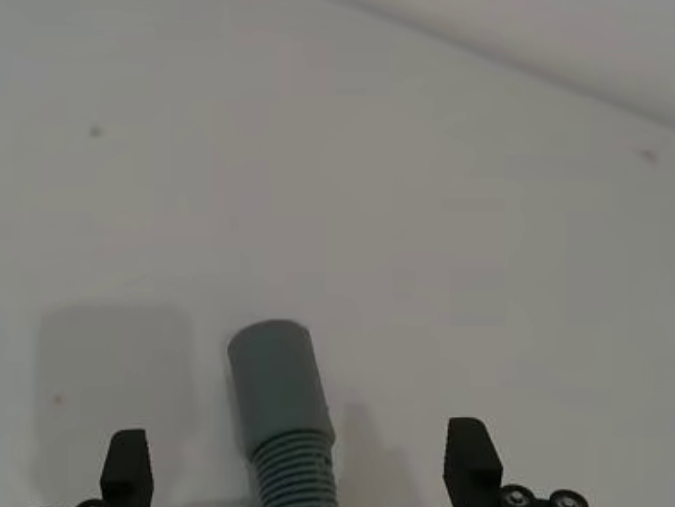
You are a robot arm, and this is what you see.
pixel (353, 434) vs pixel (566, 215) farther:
Pixel (566, 215)
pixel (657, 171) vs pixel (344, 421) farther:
Pixel (657, 171)
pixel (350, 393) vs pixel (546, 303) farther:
Pixel (546, 303)
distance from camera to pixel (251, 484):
0.228 meters
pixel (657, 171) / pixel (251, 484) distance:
0.267 meters
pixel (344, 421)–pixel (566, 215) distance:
0.156 meters
